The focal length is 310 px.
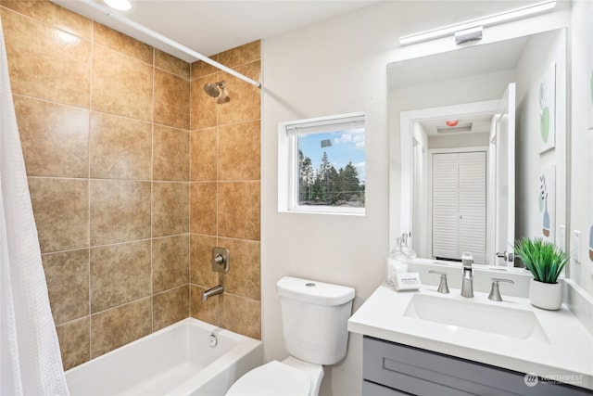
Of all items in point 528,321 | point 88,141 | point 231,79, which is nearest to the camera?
point 528,321

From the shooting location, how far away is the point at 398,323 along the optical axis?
1104mm

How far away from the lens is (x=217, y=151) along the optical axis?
2.18 meters

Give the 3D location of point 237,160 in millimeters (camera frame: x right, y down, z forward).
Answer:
(-401, -253, 2084)

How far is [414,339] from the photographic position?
101 centimetres

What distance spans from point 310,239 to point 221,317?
927 mm

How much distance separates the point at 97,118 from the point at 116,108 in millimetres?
134

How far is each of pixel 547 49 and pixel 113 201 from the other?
234cm

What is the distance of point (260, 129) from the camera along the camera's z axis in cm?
198

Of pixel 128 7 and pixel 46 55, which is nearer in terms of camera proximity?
pixel 128 7

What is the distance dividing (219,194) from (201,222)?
0.28 metres

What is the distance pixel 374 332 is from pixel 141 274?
161cm

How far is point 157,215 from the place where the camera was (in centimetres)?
213

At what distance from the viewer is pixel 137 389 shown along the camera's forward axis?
6.31ft

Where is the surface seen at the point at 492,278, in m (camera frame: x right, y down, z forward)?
(0.86, 0.36, 1.35)

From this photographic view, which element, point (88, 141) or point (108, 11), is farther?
point (88, 141)

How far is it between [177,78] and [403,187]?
5.87ft

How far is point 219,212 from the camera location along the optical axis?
7.13ft

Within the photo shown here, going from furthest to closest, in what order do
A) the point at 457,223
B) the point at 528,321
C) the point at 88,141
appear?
1. the point at 88,141
2. the point at 457,223
3. the point at 528,321

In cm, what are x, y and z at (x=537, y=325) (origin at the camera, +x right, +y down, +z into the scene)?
(87, 46, 110)

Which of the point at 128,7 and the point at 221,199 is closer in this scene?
the point at 128,7

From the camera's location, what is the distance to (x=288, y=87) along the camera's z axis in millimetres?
1886

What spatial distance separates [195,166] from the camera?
2312mm
